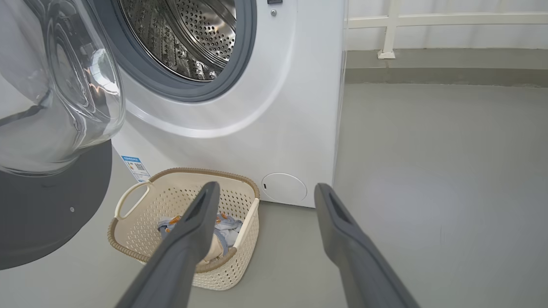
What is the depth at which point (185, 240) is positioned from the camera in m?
0.071

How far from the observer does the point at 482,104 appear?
834 mm

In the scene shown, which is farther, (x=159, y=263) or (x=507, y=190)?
(x=507, y=190)

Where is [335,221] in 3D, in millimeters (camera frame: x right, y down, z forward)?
(21, 23, 84)

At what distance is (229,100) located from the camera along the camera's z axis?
1.479 feet

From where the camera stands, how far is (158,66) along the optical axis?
1.552ft

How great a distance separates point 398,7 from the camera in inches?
36.42

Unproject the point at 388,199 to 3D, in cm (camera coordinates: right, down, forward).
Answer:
(26.9, 10.9, 58.7)

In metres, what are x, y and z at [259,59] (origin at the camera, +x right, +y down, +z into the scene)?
(-0.023, -0.150, 0.381)

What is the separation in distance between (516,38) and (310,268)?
4.075ft

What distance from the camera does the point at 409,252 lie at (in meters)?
0.488

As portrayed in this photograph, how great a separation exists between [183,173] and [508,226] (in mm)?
700

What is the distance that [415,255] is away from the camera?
0.482m

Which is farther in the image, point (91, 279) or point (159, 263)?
point (91, 279)

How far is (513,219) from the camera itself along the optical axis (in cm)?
51.2

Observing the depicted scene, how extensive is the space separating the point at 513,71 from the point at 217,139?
1.066 metres

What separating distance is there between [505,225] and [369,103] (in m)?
0.544

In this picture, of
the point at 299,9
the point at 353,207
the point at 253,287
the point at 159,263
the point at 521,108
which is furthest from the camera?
the point at 521,108

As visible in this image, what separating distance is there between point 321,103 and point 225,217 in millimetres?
329

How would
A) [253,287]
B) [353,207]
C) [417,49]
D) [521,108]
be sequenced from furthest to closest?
1. [417,49]
2. [521,108]
3. [353,207]
4. [253,287]

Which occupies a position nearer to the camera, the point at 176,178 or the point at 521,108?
the point at 176,178

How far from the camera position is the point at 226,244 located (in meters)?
0.466

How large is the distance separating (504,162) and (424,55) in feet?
1.920
